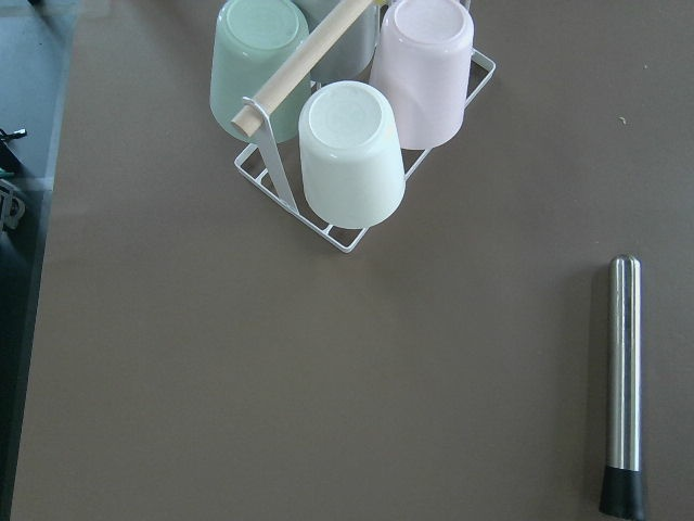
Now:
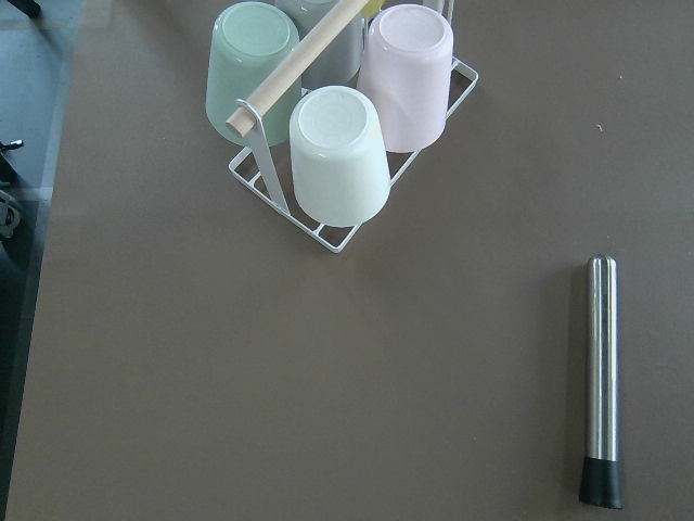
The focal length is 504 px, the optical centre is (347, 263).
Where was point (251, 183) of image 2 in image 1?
[257, 180]
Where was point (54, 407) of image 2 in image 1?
[58, 413]
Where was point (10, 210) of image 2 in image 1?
[14, 200]
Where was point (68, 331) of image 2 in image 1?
[71, 335]
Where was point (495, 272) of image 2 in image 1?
[512, 273]
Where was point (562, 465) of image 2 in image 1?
[581, 474]
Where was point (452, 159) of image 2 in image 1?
[468, 153]
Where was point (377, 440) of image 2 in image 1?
[390, 447]
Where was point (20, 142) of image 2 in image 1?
[23, 132]
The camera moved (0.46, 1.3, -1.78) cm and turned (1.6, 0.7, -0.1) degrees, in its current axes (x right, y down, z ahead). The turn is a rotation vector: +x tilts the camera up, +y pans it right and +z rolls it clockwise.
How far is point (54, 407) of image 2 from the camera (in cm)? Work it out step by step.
Same point in image 1: (58, 413)
Lens distortion: small
Corrected for the turn = (58, 413) rotated by (-1.6, -0.7, 0.1) degrees = (47, 429)
Parallax in y = 429 − 407 = 22 px
Pixels from centre = 429 − 263 = 166 px
Depth = (focal length × move down − pixels from centre × move ahead) ÷ parallax = (504 × 1.3 − 166 × (-1.78)) ÷ 22 = (655.2 − (-295.48)) ÷ 22 = 950.68 ÷ 22 = 43.2 cm
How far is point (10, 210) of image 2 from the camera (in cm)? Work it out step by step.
Same point in image 1: (14, 200)
Lens distortion: small
Corrected for the turn = (14, 200) rotated by (-1.6, -0.7, 0.1) degrees = (6, 213)
Parallax in x = 6 − 10 = -4 px, too small to triangulate
Depth by eye ≈ 135.5 cm
